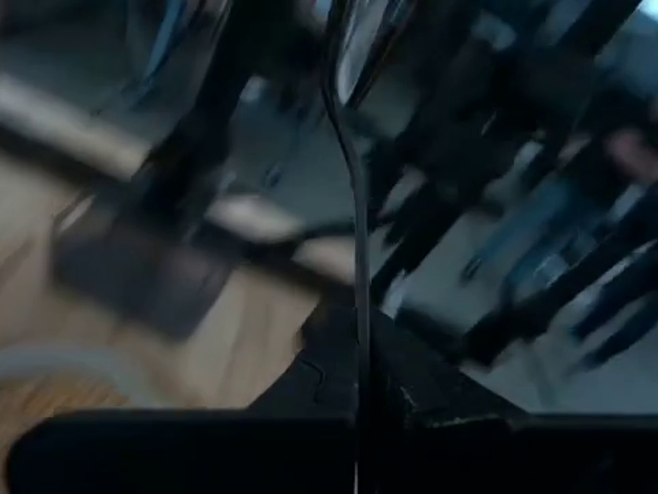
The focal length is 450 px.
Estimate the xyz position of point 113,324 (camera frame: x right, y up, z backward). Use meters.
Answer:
(-0.246, -0.088, -0.497)

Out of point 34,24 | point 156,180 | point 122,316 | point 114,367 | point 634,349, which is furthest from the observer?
point 634,349

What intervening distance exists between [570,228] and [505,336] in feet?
8.444

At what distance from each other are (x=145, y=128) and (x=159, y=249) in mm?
2192

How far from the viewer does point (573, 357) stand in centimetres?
317.5

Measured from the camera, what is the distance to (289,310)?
0.674m

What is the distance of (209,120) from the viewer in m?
0.583

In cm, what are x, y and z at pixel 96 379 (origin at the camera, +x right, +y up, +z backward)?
(-19.7, -11.2, -36.9)

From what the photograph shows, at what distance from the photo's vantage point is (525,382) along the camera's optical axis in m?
2.598

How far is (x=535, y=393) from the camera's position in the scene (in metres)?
2.557

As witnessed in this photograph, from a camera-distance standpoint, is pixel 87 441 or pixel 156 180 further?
pixel 156 180

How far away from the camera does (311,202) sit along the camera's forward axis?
2905 millimetres

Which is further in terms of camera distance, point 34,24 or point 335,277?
point 34,24

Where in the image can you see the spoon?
(361, 231)

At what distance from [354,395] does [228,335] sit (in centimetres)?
53.2

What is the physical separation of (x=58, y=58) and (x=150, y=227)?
265.9 centimetres

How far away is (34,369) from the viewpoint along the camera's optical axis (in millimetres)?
351

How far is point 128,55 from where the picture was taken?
10.279ft
